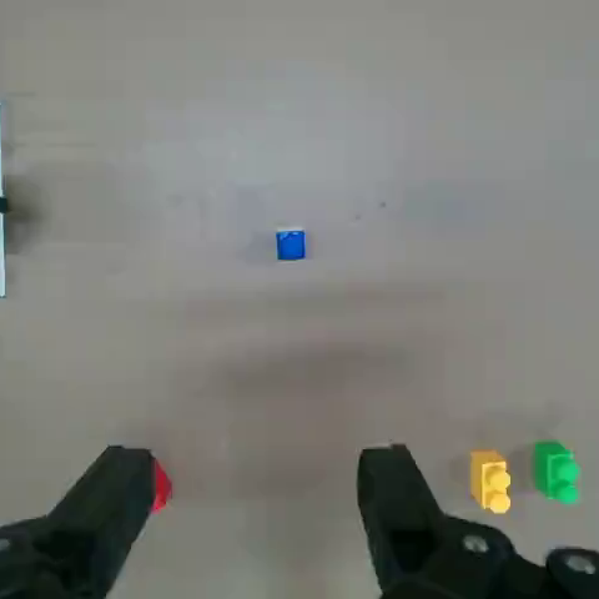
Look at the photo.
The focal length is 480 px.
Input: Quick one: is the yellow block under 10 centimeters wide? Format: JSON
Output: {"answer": true}
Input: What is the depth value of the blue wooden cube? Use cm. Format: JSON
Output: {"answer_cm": 53.2}
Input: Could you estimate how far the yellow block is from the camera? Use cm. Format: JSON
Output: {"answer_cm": 59.5}
